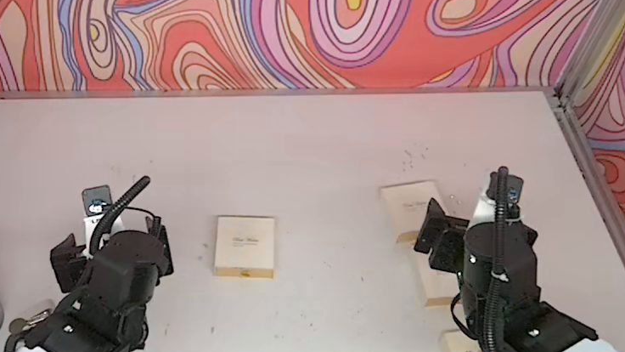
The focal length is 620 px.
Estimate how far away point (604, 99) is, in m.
1.16
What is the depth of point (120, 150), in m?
1.09
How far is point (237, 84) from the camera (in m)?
1.26
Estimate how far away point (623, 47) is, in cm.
109.3
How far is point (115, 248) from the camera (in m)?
0.62
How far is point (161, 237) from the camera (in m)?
0.77
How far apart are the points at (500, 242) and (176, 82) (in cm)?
76.5
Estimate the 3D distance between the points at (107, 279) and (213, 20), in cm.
64.9
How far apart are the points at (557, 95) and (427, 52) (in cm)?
29.5
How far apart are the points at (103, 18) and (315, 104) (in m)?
0.44
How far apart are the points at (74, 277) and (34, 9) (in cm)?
58.2
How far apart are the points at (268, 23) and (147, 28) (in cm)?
22.5
